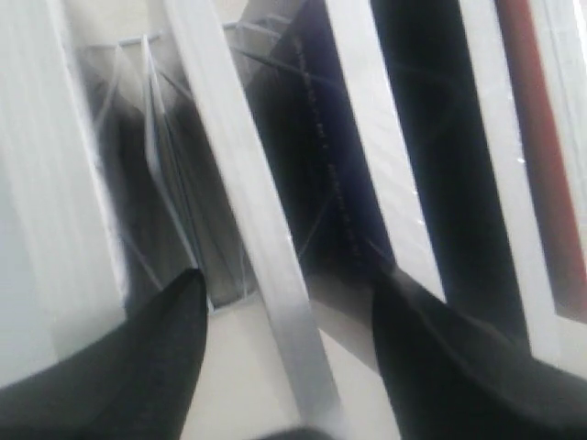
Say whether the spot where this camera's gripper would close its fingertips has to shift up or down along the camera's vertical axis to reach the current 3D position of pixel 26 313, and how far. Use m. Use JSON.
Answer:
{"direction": "down", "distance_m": 0.040}

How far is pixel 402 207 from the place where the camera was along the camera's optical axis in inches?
4.51

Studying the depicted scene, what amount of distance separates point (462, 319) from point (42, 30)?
4.07 inches

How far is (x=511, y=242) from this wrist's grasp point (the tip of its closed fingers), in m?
0.061

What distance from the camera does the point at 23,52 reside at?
94 mm

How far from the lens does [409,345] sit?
0.094 meters

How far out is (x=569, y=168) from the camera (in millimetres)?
124

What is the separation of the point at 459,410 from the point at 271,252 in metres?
0.050

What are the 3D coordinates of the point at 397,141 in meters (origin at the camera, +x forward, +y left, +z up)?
(0.113, -0.027, 0.015)

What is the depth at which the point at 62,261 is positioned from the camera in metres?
0.095

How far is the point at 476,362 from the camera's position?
7.2 cm

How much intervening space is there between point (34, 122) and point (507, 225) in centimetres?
11.7

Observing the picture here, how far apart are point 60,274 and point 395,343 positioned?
74mm

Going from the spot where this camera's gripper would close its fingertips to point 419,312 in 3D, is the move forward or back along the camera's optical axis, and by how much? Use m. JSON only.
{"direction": "back", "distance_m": 0.028}

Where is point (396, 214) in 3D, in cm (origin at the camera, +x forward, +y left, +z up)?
(11.4, -2.7, -0.4)

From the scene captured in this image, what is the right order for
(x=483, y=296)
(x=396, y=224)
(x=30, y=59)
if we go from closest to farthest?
(x=30, y=59) → (x=396, y=224) → (x=483, y=296)

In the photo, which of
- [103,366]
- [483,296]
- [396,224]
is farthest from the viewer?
[483,296]

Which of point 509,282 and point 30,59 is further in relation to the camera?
point 509,282

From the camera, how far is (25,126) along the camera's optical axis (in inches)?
3.70

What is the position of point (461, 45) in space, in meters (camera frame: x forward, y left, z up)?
(0.119, -0.044, 0.040)

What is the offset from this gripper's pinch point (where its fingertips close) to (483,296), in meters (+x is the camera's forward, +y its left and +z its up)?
(0.020, -0.057, 0.002)

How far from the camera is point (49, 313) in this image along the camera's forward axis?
9.4 cm

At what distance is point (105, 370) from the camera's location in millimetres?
68

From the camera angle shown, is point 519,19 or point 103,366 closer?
point 103,366

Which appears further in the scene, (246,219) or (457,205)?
(457,205)

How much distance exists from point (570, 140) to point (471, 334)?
72mm
